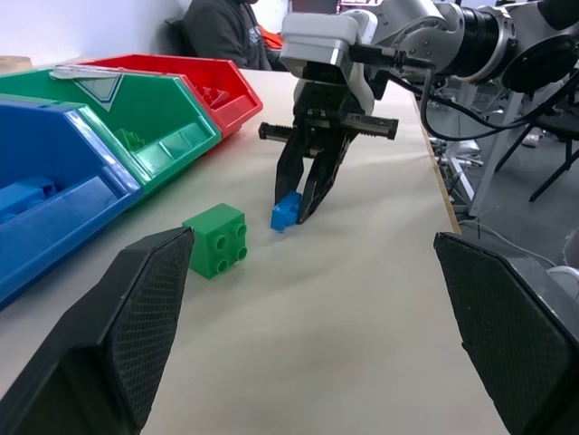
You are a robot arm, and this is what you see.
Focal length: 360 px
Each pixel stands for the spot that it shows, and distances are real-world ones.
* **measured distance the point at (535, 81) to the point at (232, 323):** 331 millimetres
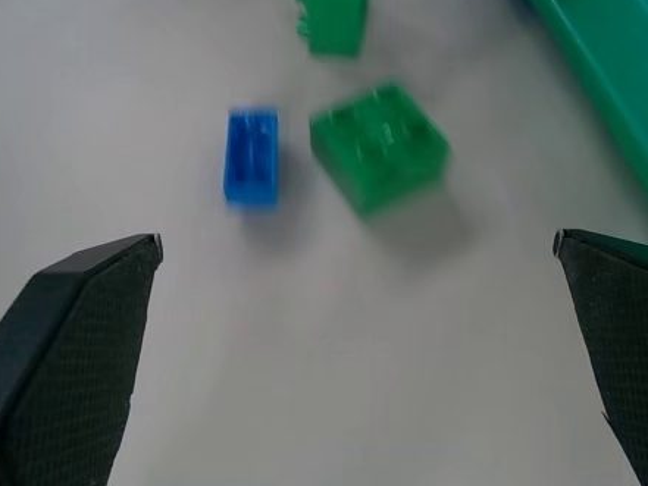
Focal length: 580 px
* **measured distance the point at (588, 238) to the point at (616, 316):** 14 millimetres
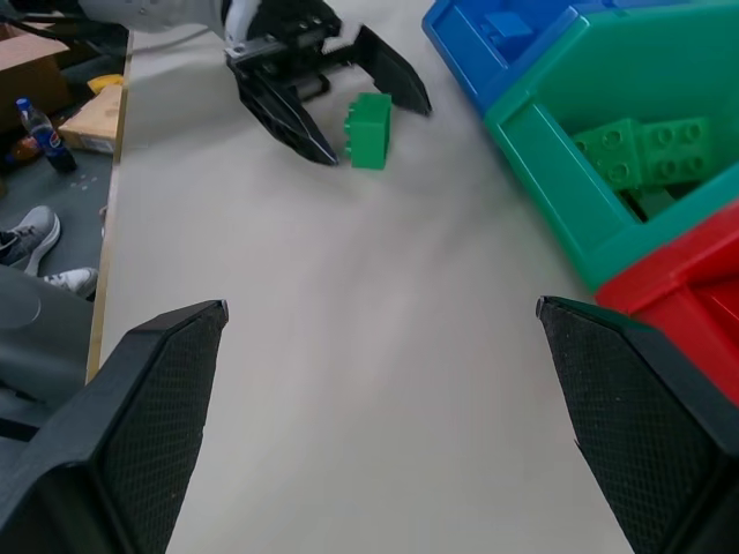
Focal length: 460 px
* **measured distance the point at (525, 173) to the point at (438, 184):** 54 millimetres
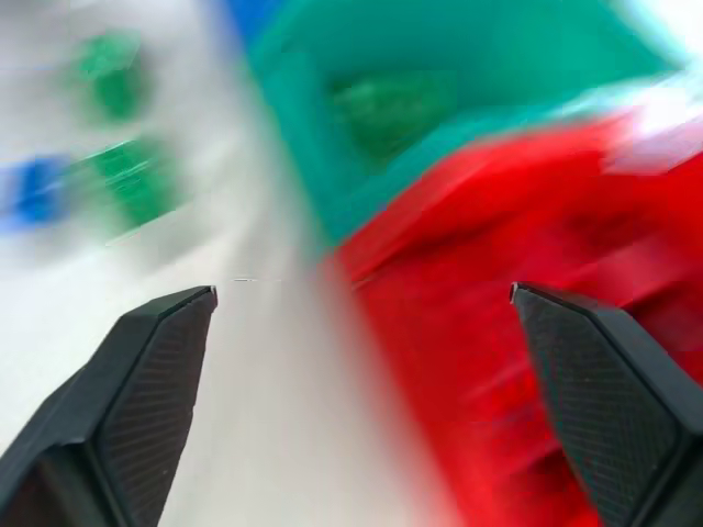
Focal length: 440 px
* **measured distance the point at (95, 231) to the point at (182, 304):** 148 millimetres
